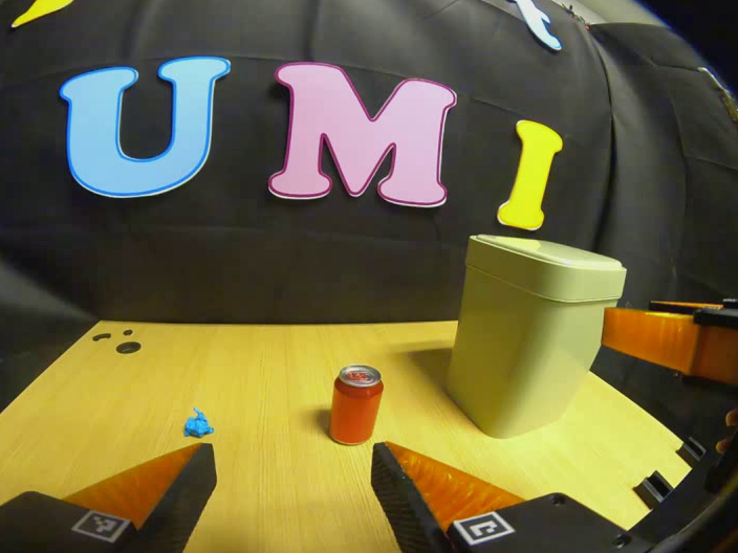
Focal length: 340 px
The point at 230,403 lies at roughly 42.8 centimeters from the camera.
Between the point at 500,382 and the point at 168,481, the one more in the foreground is the point at 168,481.
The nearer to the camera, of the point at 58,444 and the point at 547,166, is the point at 58,444.
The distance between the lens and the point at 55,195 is 43.0 centimeters.
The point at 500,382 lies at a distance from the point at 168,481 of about 43.0 centimeters.
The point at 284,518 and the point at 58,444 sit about 31.2 centimeters from each other.
